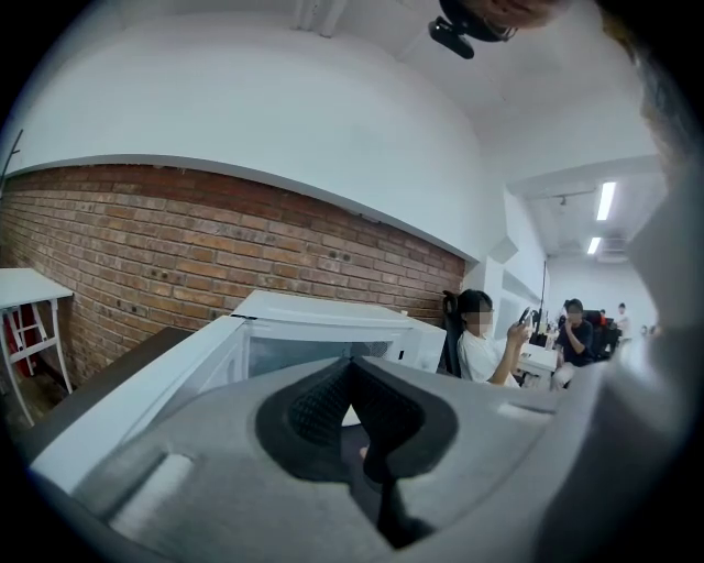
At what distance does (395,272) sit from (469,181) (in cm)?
101.2

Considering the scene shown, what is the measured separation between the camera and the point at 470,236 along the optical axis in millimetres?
1037

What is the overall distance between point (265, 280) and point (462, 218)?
1263 mm

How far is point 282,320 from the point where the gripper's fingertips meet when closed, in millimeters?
174

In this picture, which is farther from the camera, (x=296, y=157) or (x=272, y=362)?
(x=296, y=157)

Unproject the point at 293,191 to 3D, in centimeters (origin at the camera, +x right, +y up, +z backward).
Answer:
(-26.6, 40.1, -68.1)

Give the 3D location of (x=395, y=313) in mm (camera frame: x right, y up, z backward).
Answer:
(132, -104, -487)

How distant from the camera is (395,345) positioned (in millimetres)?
345

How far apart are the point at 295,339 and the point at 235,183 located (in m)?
0.733

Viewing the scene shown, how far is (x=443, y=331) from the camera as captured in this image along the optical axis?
0.362m

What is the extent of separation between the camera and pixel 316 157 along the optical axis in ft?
1.919

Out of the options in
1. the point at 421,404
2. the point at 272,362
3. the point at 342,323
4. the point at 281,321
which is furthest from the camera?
the point at 272,362

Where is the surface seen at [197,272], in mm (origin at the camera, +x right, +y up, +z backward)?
(-636, 31, -539)

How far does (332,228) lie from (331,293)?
311 millimetres

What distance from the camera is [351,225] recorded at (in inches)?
31.74

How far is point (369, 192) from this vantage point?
693 millimetres

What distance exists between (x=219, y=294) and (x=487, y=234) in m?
1.752

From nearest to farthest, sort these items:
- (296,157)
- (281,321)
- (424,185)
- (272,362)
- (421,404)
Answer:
(421,404), (281,321), (272,362), (296,157), (424,185)

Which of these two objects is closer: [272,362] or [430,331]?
[430,331]

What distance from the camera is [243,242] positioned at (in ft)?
2.016

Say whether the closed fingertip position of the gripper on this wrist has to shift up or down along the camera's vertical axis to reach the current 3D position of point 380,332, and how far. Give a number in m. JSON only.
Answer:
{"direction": "down", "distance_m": 0.053}

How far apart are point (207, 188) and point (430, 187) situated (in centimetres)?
114.6

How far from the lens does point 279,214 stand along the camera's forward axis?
26.26 inches

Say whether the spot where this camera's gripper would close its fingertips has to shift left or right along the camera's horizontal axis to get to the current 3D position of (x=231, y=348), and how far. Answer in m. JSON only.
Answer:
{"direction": "left", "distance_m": 0.145}

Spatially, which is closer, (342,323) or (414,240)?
(342,323)

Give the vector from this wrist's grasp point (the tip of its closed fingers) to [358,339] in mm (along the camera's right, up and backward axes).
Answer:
(4, -60, -193)

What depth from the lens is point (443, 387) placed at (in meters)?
0.066
